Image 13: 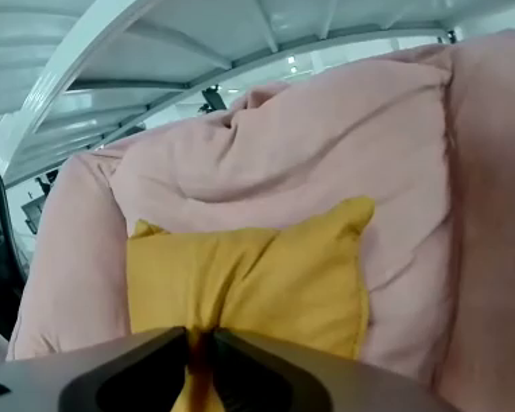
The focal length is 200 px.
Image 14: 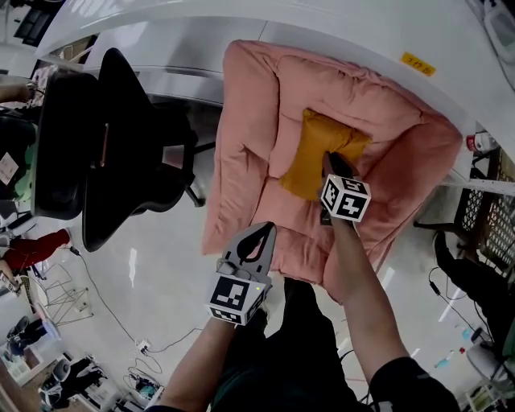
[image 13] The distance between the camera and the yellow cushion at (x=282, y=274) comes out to 8.6 centimeters.
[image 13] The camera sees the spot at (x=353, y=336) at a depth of 8.0 centimeters.
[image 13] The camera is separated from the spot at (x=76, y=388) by 2.2 centimeters.
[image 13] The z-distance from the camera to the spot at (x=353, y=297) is 8.6 centimeters.
